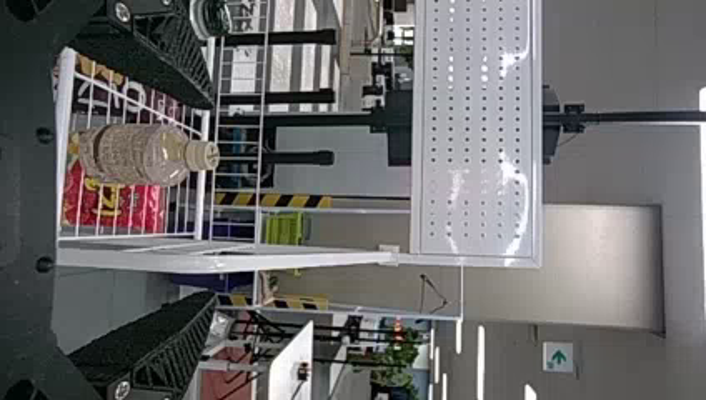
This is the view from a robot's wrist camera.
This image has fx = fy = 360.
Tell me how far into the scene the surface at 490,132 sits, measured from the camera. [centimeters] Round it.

approx. 55 centimeters

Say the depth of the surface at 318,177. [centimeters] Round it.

approx. 235 centimeters

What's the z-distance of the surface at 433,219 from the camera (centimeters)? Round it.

approx. 55 centimeters

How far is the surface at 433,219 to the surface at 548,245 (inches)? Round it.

approx. 73 inches

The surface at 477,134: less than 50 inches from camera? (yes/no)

yes

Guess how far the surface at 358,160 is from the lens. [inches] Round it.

approx. 92 inches

